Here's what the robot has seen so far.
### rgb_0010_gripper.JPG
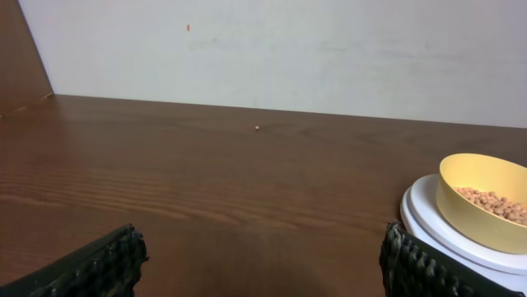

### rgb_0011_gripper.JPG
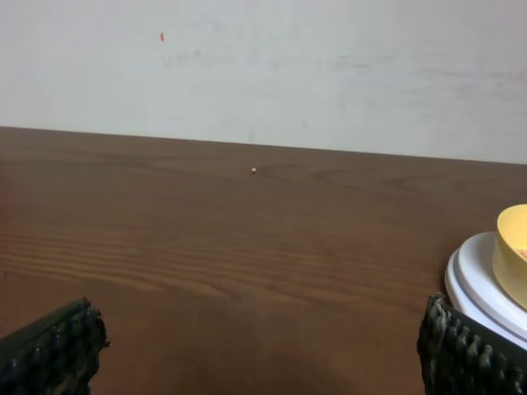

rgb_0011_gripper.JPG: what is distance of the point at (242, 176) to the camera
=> ~51.6 centimeters
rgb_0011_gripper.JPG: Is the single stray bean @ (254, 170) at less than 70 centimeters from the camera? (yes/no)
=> yes
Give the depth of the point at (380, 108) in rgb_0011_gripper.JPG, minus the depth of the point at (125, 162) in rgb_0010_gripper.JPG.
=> 15.4 centimeters
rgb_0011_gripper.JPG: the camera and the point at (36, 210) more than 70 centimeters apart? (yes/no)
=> no
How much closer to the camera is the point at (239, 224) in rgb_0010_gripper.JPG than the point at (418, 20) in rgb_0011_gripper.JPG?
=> 18.0 centimeters
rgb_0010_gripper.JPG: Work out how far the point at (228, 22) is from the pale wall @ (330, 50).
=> ~21.0 centimeters
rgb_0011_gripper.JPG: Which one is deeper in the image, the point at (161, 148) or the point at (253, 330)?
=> the point at (161, 148)
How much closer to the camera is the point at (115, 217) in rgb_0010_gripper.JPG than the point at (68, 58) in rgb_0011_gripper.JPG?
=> 25.2 centimeters
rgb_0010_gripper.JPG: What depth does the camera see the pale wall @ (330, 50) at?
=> ~53.6 centimeters
